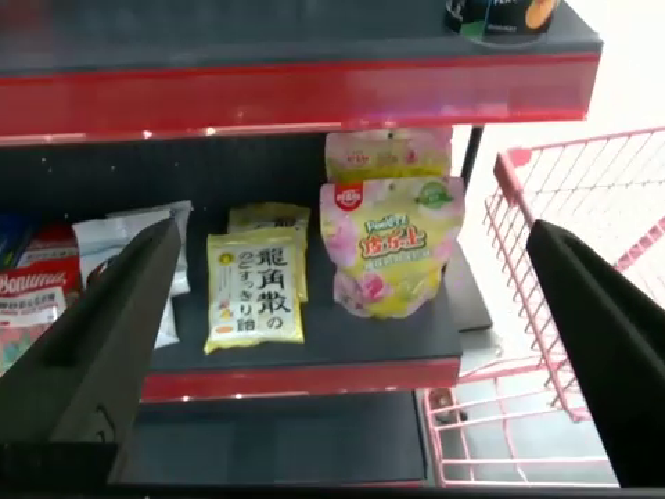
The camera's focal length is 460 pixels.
Do you know how wide the yellow packet near (252, 257) is in cm? Answer: 12.0 cm
